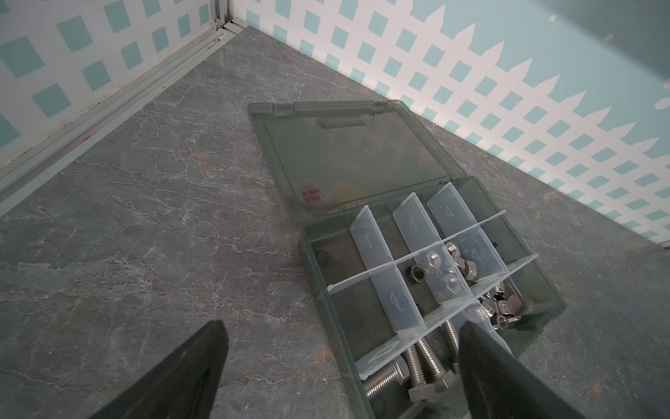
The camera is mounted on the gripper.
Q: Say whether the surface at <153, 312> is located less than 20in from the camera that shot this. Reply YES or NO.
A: YES
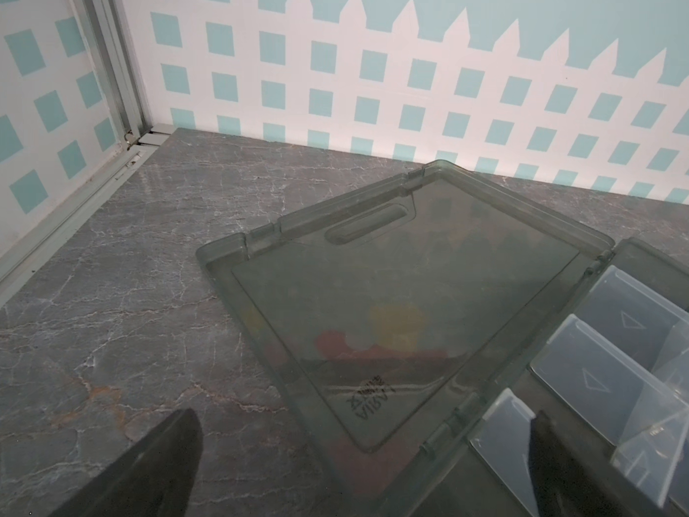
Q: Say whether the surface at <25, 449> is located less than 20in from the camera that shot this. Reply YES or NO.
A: YES
